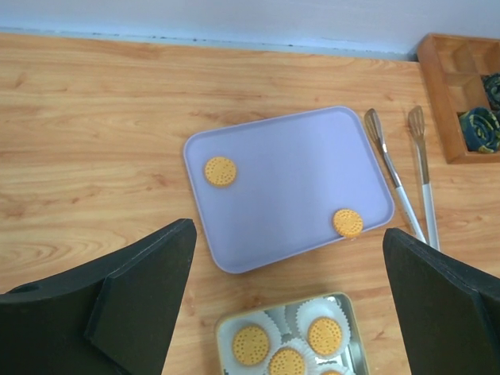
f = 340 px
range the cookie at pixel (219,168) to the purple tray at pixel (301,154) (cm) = 13.7
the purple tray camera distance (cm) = 56.7
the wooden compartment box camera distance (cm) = 71.2
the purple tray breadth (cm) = 31.0
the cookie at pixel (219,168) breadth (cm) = 4.7
